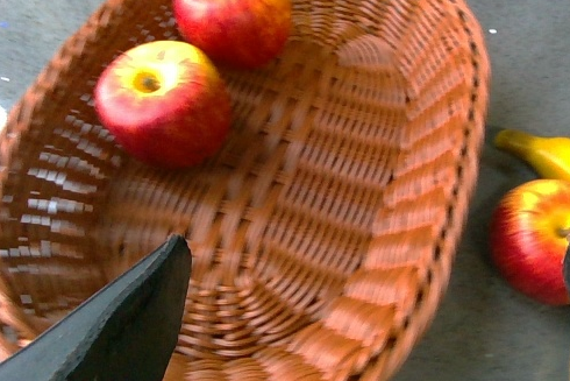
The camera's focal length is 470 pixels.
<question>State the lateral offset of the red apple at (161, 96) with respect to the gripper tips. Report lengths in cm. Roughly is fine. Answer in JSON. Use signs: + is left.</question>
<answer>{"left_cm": 10}</answer>
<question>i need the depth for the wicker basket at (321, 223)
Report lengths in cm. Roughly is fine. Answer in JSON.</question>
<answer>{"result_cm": 28}</answer>
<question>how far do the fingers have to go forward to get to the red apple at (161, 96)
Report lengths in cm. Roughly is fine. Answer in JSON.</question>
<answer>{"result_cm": 15}</answer>
